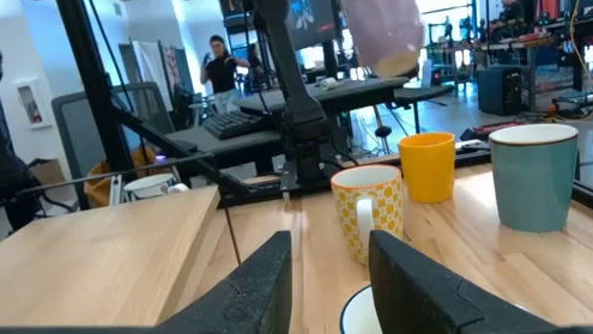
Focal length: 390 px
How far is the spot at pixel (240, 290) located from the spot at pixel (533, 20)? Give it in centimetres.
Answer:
563.1 cm
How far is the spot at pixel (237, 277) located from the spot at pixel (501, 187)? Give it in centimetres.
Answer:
49.4 cm
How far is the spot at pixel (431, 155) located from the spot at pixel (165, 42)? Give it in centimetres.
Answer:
504.8 cm
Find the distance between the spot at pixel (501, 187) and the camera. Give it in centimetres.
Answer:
48.9 cm
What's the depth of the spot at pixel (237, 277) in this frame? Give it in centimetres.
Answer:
7.6 cm
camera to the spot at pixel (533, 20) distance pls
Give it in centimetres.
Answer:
461.8 cm
